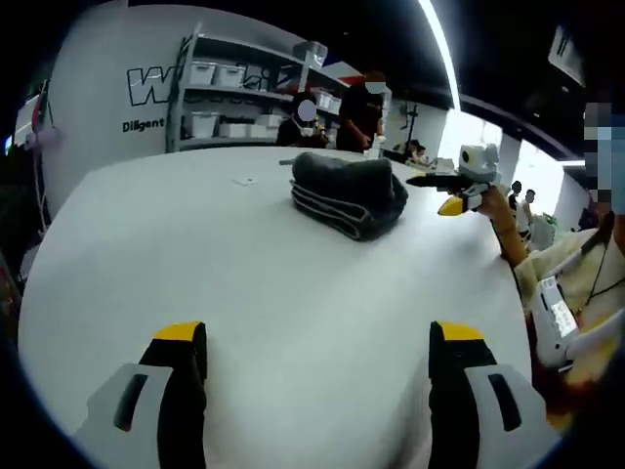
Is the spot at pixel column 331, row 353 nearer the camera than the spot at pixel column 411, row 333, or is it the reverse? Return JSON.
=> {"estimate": "spot at pixel column 331, row 353"}
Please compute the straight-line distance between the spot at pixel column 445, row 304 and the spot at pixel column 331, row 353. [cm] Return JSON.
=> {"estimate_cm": 14.7}
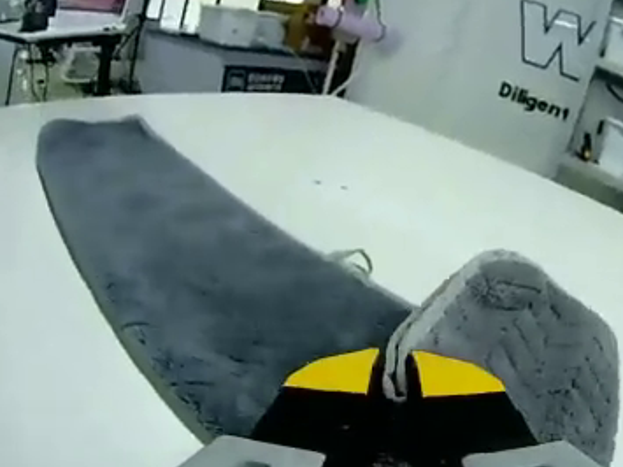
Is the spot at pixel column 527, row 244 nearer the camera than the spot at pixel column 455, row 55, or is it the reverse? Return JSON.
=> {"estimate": "spot at pixel column 527, row 244"}
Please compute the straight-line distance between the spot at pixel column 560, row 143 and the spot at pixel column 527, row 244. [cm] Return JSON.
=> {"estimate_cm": 216.0}
